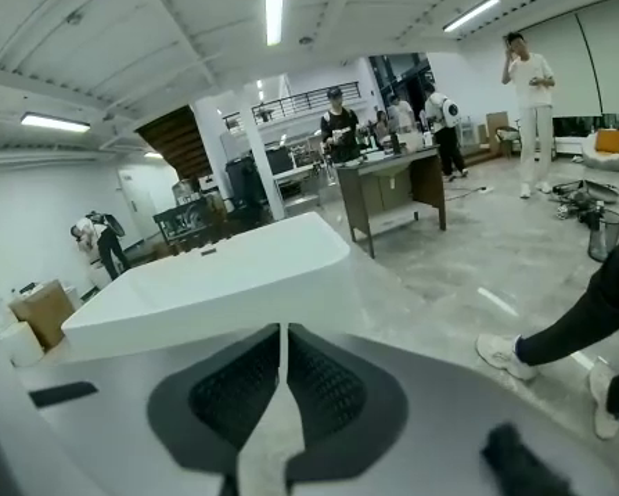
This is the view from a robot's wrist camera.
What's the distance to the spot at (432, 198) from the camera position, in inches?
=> 70.4 inches.
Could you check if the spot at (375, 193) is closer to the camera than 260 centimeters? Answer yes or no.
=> Yes.
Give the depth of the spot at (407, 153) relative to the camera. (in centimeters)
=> 147.7 centimeters.
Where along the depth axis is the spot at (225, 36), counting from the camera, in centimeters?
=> 181.6 centimeters.
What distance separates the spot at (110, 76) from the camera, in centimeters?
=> 145.5 centimeters.
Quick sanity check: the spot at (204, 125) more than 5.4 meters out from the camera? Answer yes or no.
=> No.
